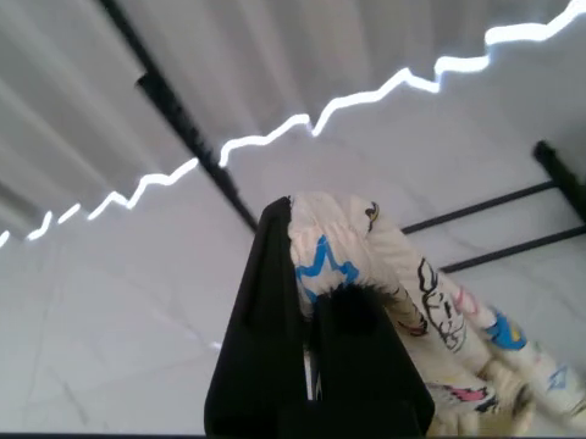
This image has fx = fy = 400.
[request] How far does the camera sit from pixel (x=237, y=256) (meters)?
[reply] Pixel (x=237, y=256) sits about 1.228 m away.
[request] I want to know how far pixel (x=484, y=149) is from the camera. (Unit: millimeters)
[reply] I'd say 1195 mm.
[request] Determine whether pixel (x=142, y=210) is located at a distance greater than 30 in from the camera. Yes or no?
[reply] Yes.
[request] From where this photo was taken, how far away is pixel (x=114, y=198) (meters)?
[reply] 1.535 m or so.
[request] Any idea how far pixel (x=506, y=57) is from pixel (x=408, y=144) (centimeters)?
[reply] 44.3 cm or so.
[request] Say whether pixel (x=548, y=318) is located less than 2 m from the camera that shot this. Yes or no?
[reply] Yes.
